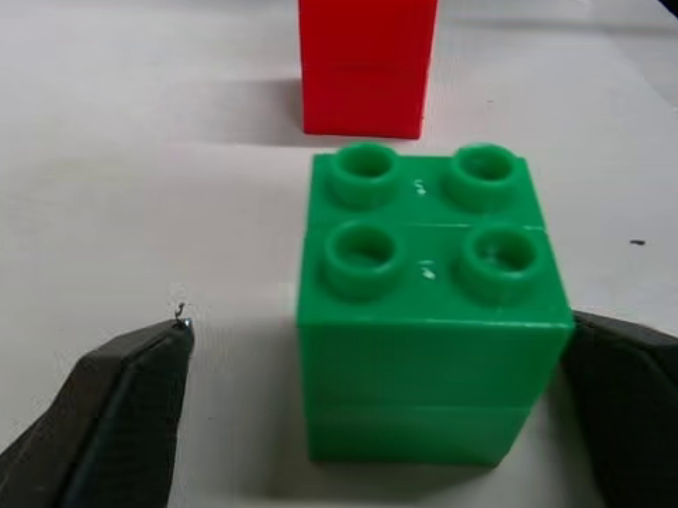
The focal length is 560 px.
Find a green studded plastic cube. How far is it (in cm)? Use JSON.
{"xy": [438, 322], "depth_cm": 6.5}
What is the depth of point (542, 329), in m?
0.065
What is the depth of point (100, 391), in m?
0.067
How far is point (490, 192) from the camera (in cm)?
7.6
